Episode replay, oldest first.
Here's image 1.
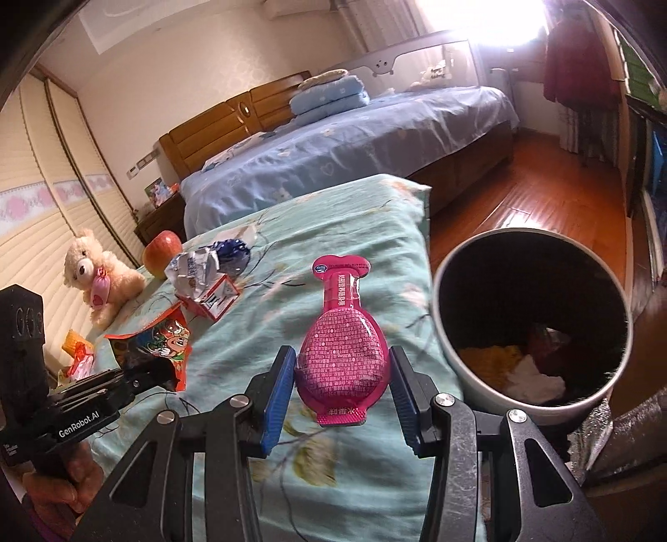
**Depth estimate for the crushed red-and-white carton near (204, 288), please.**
25.4 cm

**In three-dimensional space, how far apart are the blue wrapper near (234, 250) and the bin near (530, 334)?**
38.1 cm

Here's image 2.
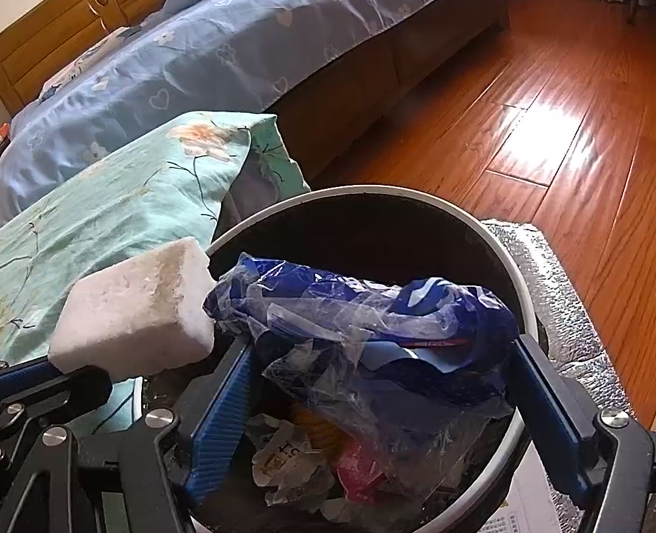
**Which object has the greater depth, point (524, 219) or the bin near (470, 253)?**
point (524, 219)

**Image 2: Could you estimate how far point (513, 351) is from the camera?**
9.5 cm

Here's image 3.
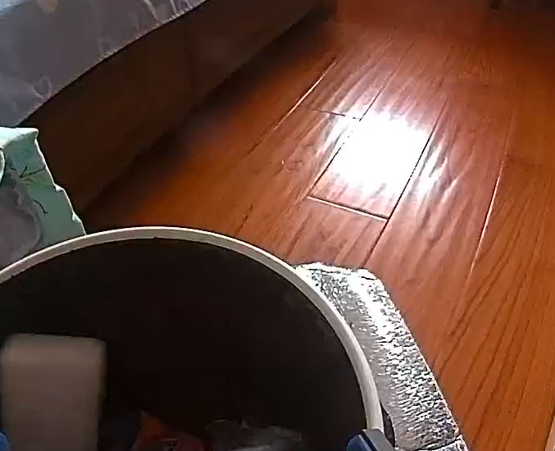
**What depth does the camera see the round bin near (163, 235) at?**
21.3 cm

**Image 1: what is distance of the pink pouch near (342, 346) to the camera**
11.2 cm

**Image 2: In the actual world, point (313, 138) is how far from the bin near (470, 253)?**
75.2 cm

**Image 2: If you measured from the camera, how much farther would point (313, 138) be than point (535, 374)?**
79.2 cm

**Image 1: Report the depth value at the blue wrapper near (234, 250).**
29.2 cm

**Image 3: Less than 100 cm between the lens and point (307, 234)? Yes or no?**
yes

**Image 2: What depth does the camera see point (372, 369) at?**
9.2 cm

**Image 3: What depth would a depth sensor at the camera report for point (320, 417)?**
18.6 cm

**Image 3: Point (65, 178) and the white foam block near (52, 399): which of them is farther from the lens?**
point (65, 178)

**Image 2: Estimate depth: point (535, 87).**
98.1 cm

